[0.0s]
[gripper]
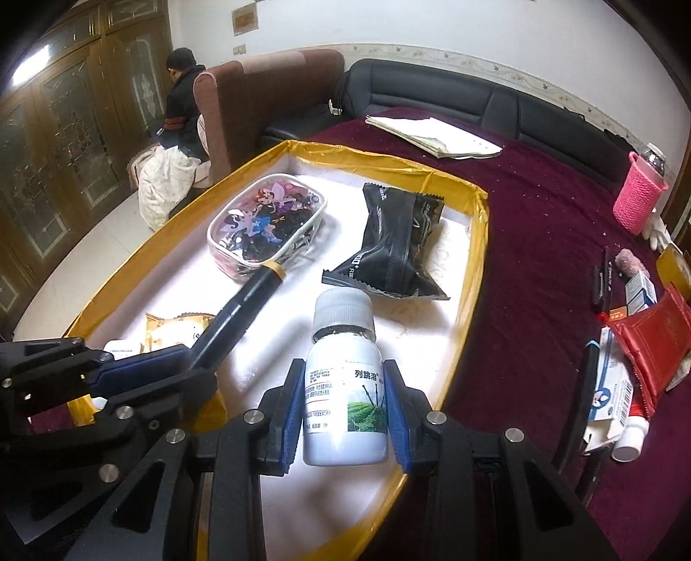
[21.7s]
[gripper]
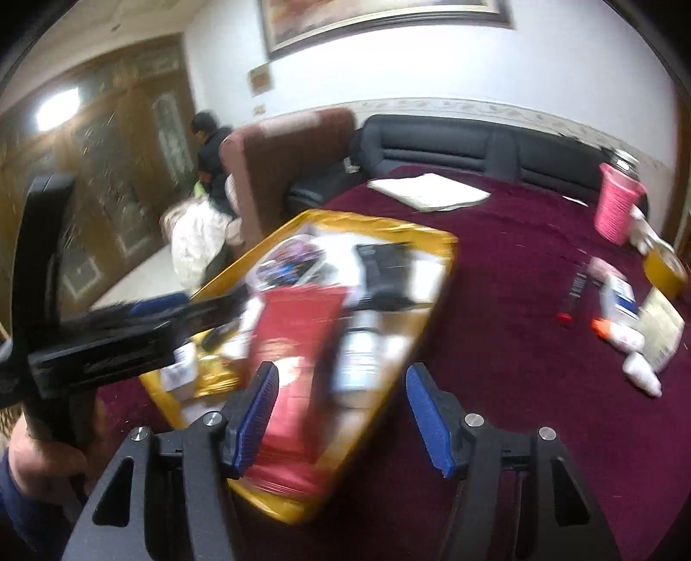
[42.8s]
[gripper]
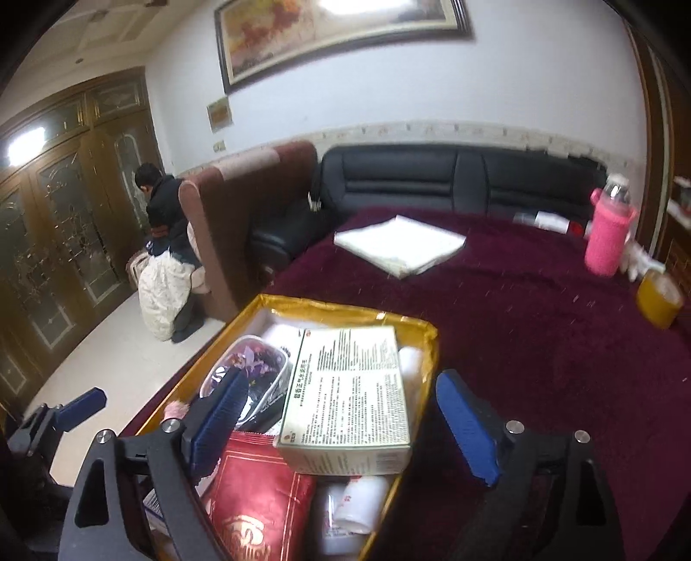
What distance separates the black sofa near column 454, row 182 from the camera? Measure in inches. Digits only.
46.0

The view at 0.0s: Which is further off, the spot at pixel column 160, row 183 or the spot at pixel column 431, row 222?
spot at pixel column 160, row 183

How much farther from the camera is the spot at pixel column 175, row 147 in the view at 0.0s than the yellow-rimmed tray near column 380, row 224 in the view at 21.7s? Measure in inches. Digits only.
31.9

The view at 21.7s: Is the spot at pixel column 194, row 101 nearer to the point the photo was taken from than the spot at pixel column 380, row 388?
No

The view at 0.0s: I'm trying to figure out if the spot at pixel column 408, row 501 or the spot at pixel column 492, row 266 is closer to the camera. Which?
spot at pixel column 408, row 501

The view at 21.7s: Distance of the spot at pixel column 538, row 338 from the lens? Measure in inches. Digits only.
8.2

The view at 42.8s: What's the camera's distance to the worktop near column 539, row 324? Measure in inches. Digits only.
10.0

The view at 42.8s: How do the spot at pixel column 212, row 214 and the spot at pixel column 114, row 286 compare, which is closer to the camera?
spot at pixel column 212, row 214

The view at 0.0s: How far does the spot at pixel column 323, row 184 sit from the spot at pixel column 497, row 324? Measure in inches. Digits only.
8.4

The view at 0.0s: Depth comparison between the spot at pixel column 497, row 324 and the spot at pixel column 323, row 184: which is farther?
spot at pixel column 323, row 184

